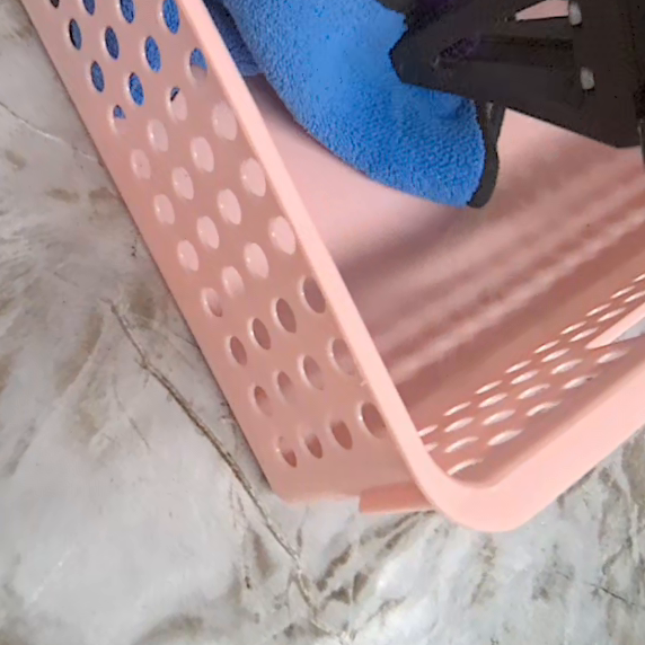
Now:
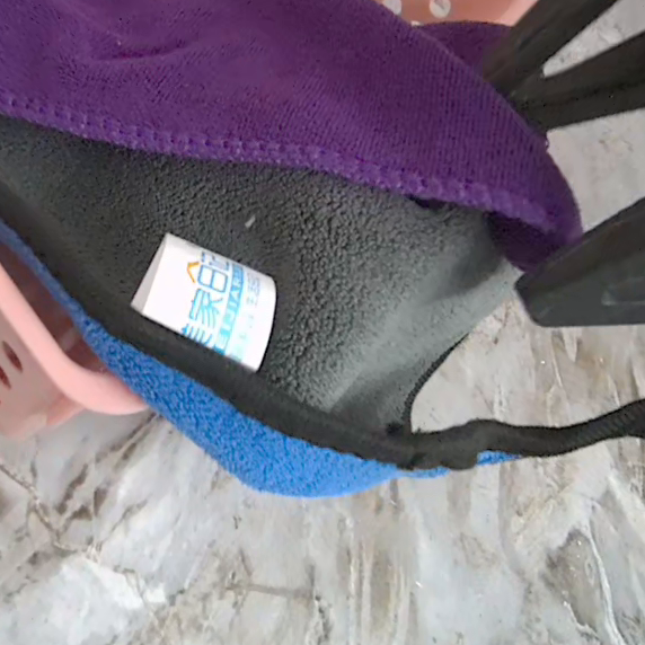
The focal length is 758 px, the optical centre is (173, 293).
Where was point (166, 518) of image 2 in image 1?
[422, 621]
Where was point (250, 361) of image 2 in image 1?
moved
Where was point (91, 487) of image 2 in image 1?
[353, 570]
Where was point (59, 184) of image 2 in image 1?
moved
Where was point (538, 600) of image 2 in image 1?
out of view
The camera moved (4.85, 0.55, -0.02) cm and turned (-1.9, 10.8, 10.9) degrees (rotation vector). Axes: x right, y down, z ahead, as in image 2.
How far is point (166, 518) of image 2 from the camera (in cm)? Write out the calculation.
Match in image 1: (422, 621)
Lens distortion: small, but non-square pixels can throw off triangulation
Depth by eye ≈ 24.3 cm
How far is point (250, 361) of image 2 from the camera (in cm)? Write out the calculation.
Match in image 1: it moved, so can't triangulate
Depth by eye ≈ 15.3 cm
